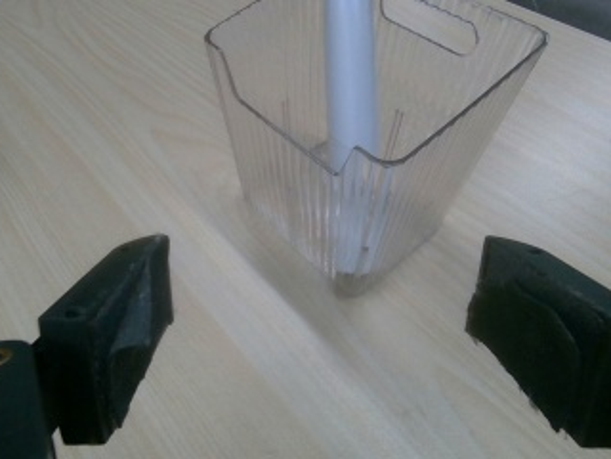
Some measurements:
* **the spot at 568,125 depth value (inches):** 11.9
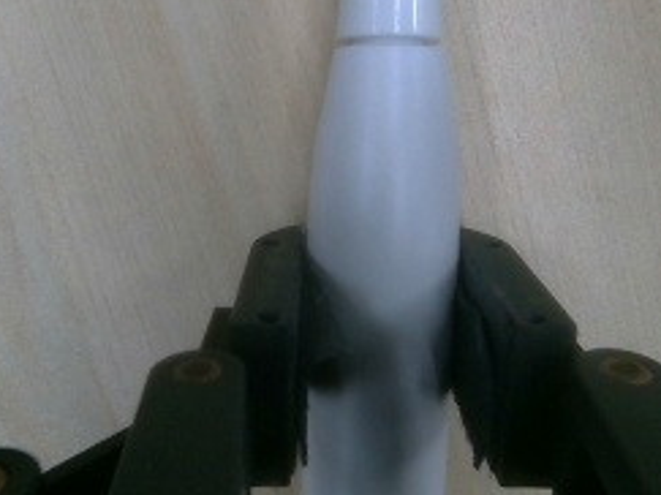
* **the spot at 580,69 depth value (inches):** 4.0
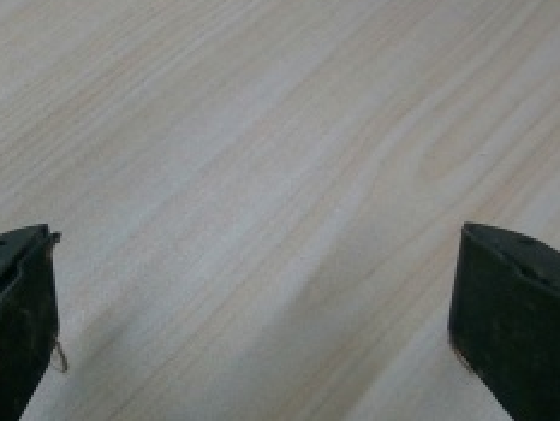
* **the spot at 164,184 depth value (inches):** 5.3
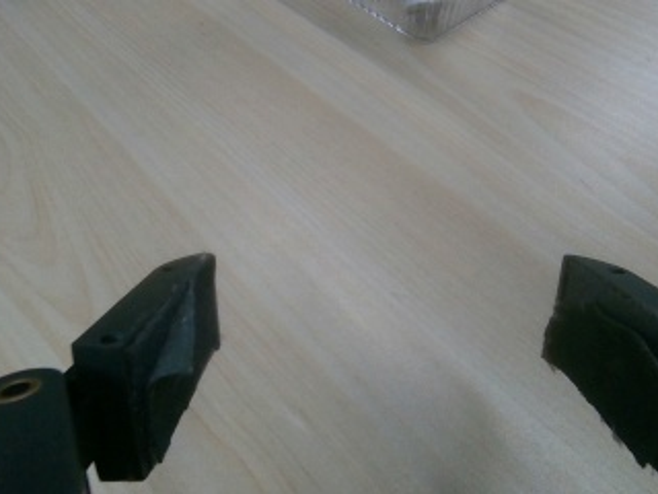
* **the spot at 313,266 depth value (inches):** 6.2
